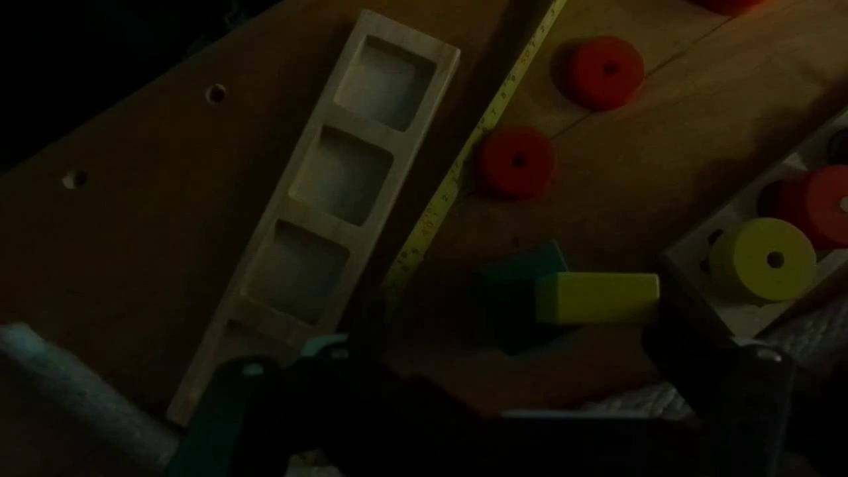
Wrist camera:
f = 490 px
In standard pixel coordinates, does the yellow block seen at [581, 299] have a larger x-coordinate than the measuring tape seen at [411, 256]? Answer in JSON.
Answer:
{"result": "yes"}
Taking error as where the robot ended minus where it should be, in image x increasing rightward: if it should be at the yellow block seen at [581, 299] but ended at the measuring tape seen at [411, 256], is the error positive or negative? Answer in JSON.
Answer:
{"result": "negative"}
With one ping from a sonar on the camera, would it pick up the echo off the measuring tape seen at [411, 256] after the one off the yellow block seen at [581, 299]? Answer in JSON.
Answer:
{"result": "yes"}
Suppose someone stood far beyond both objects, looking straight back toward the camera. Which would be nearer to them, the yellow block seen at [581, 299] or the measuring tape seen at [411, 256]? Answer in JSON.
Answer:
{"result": "the measuring tape"}
